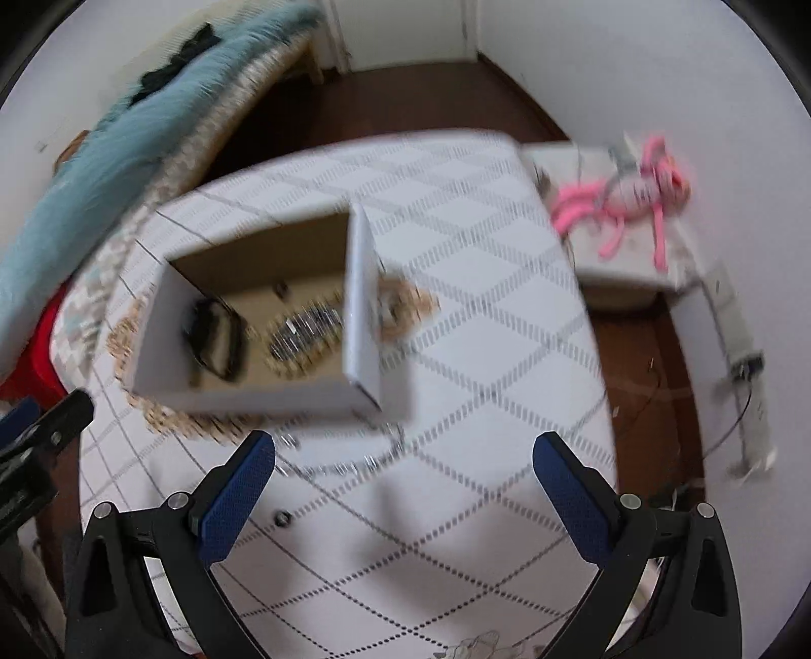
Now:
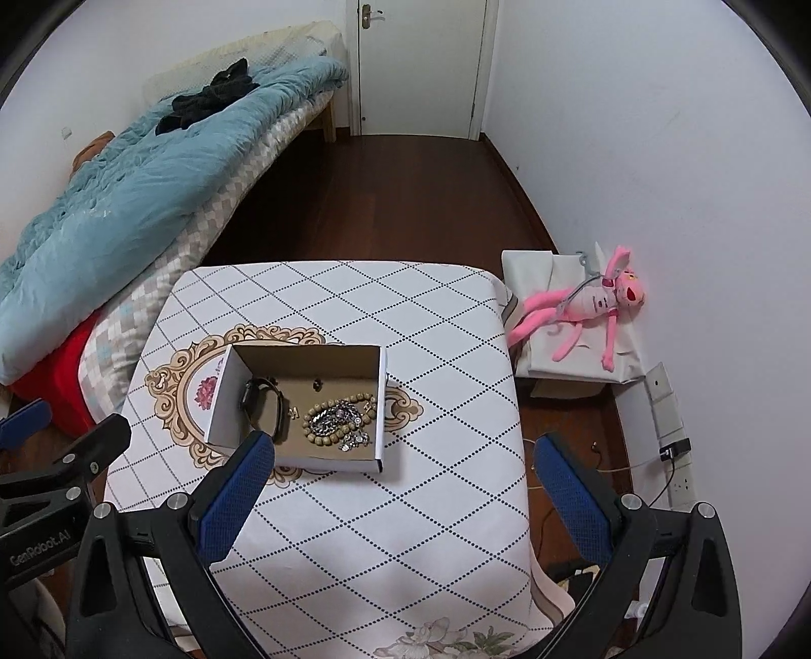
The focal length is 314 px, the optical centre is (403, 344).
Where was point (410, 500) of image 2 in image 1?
[429, 451]
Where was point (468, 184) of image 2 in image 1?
[472, 100]
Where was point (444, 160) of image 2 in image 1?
[442, 81]
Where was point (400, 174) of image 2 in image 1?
[396, 99]
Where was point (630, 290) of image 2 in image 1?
[674, 175]
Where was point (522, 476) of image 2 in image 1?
[602, 398]
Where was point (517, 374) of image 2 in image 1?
hidden
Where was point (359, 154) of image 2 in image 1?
[350, 89]
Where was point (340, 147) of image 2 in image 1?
[329, 87]
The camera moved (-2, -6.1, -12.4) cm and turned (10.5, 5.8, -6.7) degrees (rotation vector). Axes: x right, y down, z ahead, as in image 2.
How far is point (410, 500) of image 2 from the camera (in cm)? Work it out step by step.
Same point in image 1: (429, 451)
Lens distortion: too large to triangulate
Depth ~ 30.2 cm
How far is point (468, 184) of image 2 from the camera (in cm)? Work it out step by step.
Same point in image 1: (472, 100)
Lens distortion: too large to triangulate
Depth ~ 150.8 cm
